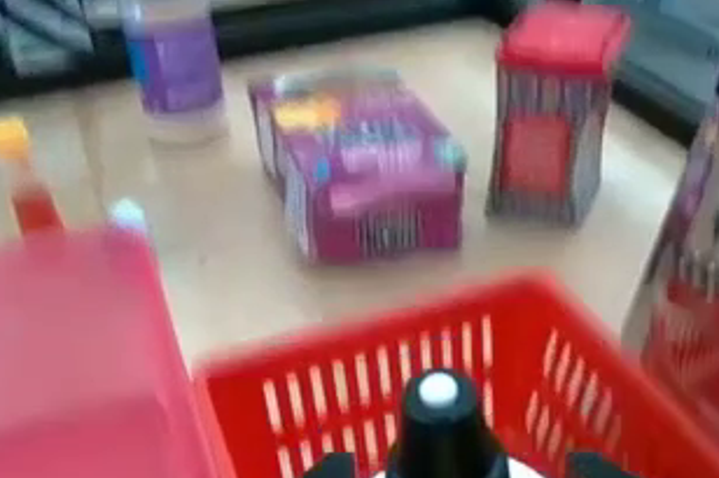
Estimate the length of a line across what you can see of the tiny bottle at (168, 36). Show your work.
Actual size ≈ 4.3 cm
Opposite edges: (129, 44), (211, 28)
Apparent size = √((211 − 129)² + (44 − 28)²) = 84 px
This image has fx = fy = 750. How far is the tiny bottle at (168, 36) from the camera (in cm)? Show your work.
Distance from the camera = focal length × actual size ÷ apparent size = 750 × 4.3 ÷ 84 = 38.4 cm
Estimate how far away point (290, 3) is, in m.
0.555
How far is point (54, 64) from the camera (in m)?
0.479
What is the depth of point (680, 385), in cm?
19.3
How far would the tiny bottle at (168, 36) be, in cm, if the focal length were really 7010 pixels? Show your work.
Distance from the camera = focal length × actual size ÷ apparent size = 7010 × 4.3 ÷ 84 = 358.8 cm
